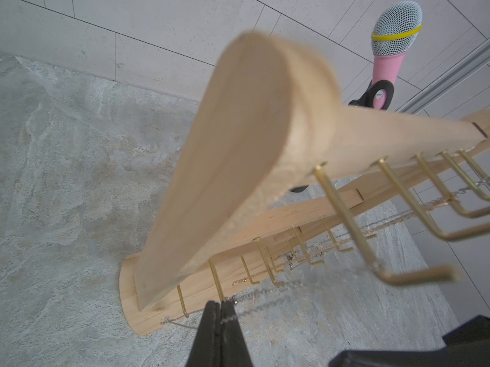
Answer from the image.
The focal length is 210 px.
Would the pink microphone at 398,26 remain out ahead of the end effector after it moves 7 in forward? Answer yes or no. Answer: Yes.
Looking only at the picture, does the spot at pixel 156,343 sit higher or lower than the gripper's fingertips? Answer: Lower.
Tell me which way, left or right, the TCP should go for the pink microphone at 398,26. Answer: right
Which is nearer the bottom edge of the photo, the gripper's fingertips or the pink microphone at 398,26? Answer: The gripper's fingertips.
